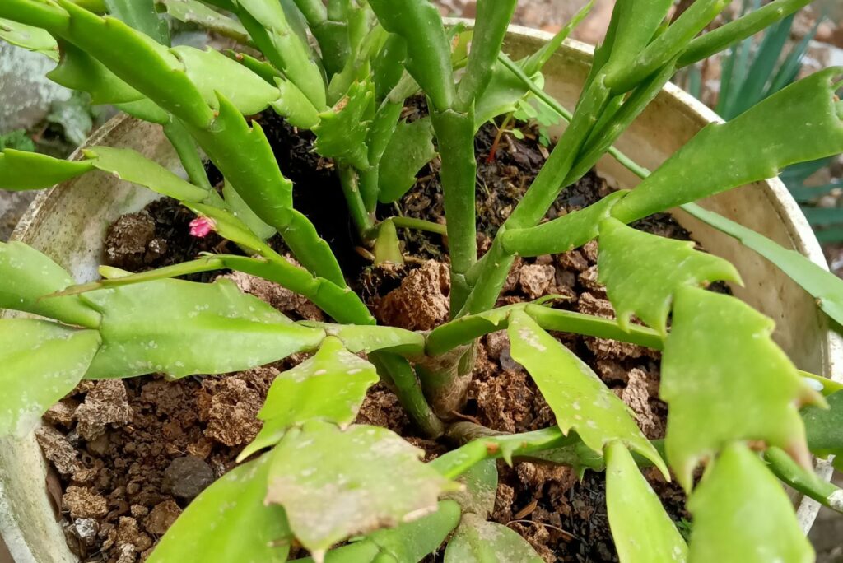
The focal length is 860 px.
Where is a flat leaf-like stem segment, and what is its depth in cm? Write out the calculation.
Pixel: (190, 330)
Endpoints: (100, 328), (323, 333)
Apparent size = √((323 − 100)² + (333 − 328)²) = 223 px
Physical size ≈ 4.2 cm
Depth = focal length × physical size ÷ apparent size = 860 × 4.2 ÷ 223 = 16.2 cm
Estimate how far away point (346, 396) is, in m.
0.146
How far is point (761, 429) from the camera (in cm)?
11.7
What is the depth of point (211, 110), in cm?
15.4
